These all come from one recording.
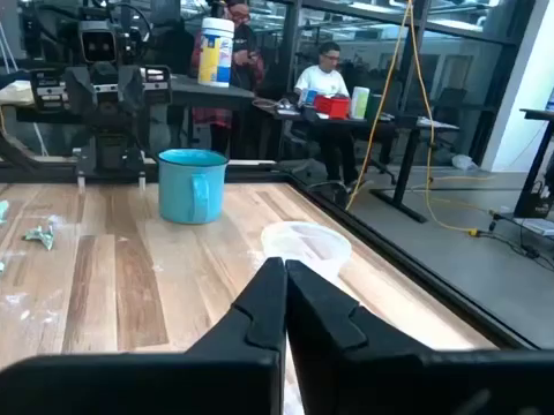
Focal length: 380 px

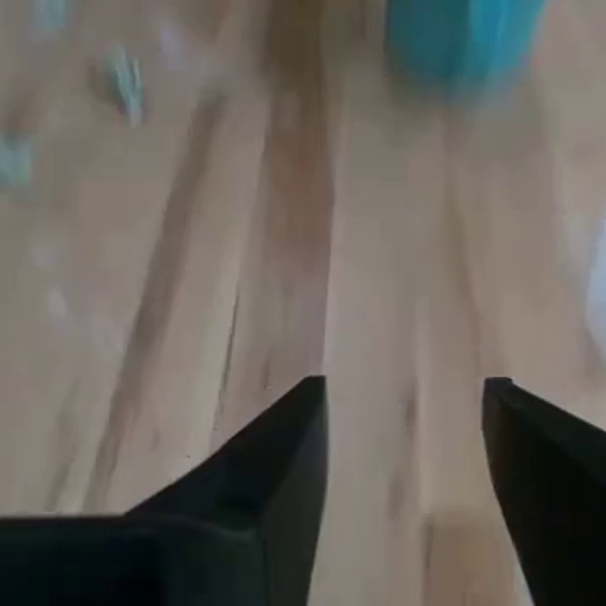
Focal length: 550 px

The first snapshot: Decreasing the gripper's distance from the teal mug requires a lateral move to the left.
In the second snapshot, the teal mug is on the right.
